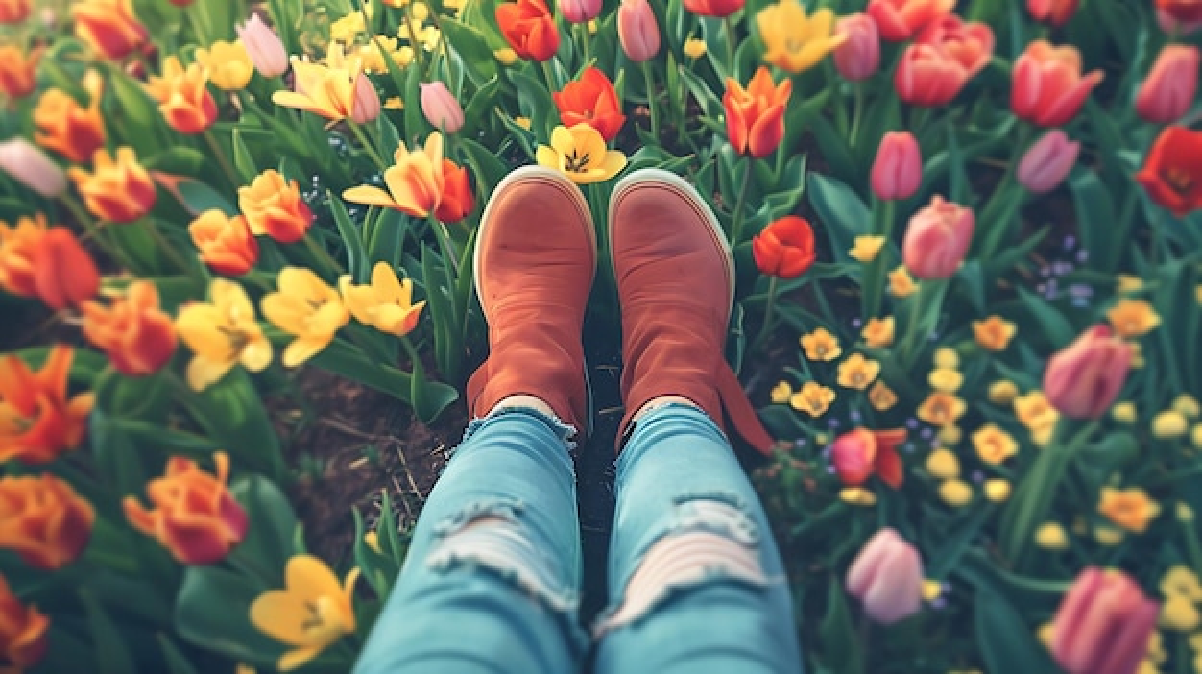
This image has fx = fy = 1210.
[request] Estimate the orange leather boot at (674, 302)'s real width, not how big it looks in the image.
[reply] 4.2 in.
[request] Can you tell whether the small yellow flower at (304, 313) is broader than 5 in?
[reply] No.
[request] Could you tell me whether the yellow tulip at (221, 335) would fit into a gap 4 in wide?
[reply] Yes.
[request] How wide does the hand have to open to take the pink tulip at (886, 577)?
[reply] 1.7 in.
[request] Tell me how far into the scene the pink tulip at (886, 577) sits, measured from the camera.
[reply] 28.2 in.
